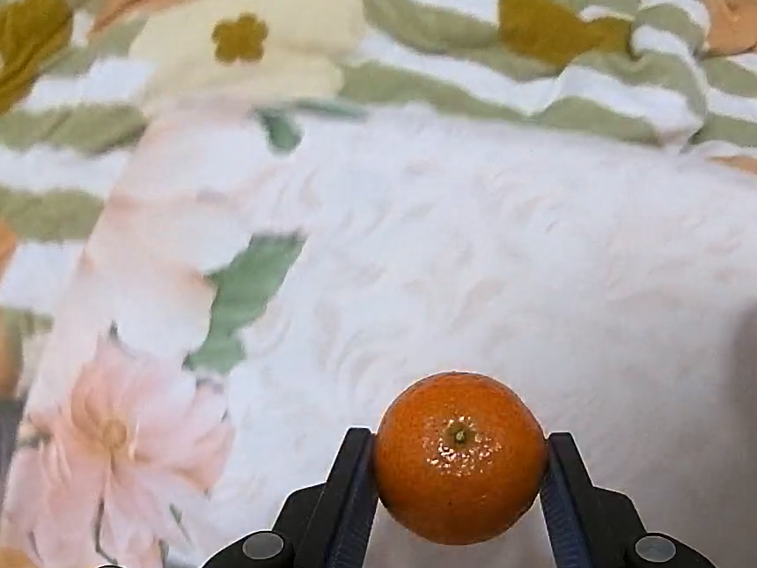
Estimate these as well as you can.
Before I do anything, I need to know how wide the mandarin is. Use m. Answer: 0.035m
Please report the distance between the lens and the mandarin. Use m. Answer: 0.097m
